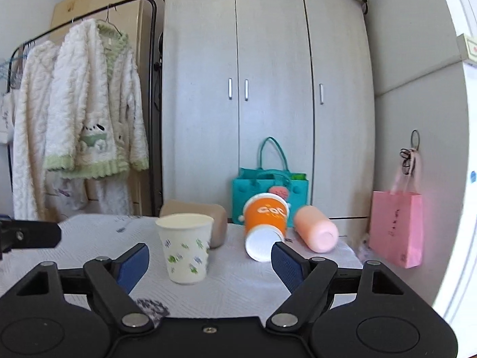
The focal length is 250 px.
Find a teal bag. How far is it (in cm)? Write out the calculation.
Position in the image: (252, 182)
Endpoints: (234, 179), (308, 183)
Size in pixels = √((308 - 234)² + (183 - 179)²) = 74 px
True size ≈ 28.3 cm
Depth = focal length · true size / size in pixels = 250 · 28.3 / 74 = 95.6 cm
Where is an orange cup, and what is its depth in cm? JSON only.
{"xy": [265, 211], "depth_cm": 40.9}
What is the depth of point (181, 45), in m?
1.029
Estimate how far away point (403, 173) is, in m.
0.758
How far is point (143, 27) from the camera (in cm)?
114.9
